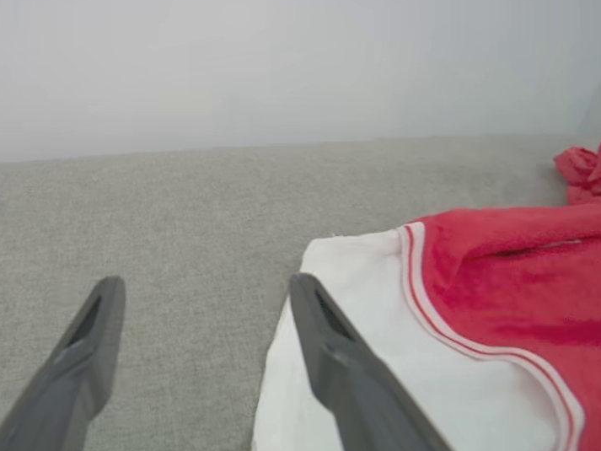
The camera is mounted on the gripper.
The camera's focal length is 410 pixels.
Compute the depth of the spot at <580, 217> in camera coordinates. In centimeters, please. about 25.6 cm
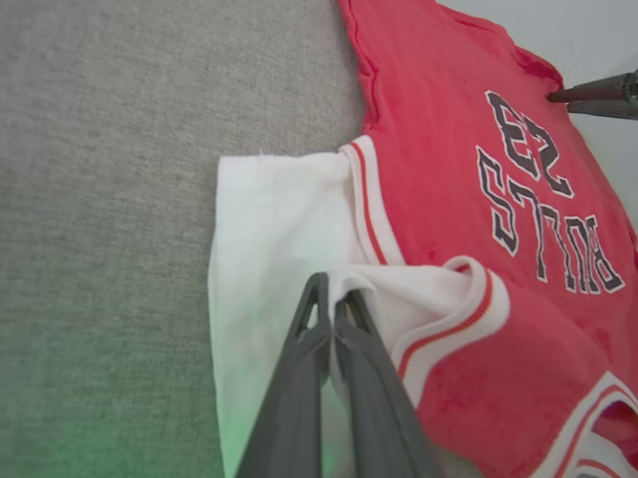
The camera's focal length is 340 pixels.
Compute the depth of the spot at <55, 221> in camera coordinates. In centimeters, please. about 9.4 cm
